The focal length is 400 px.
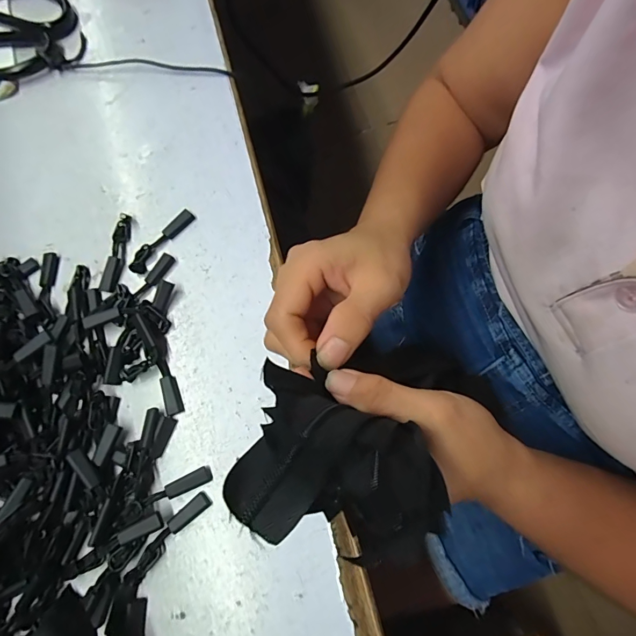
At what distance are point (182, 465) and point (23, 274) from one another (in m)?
0.169

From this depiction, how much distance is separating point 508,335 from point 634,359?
108mm

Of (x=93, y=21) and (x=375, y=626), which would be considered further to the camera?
(x=93, y=21)

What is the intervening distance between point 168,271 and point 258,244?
0.208 feet

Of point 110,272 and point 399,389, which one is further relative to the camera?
point 110,272

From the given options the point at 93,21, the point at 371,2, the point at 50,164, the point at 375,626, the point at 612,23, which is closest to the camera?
the point at 612,23

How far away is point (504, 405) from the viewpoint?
308mm

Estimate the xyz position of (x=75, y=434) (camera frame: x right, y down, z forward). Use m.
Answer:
(-0.140, 0.067, 0.230)

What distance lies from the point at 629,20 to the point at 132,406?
313 millimetres

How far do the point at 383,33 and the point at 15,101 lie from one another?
59.21 inches

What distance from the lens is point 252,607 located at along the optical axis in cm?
21.3

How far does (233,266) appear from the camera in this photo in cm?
26.8

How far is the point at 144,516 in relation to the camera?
0.218 meters

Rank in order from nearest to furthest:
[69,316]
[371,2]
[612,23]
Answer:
[612,23] → [69,316] → [371,2]

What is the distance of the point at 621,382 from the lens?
19.1 centimetres

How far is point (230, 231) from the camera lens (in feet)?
0.908

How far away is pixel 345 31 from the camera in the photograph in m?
1.477

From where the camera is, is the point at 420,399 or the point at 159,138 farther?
the point at 159,138

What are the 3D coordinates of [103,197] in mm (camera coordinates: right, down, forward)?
(-154, -87, 286)

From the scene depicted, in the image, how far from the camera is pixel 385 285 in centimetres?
20.4

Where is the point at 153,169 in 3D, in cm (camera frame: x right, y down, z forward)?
(-12.0, -10.9, 29.1)

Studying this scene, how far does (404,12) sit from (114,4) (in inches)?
58.71

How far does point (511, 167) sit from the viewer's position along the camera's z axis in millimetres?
234
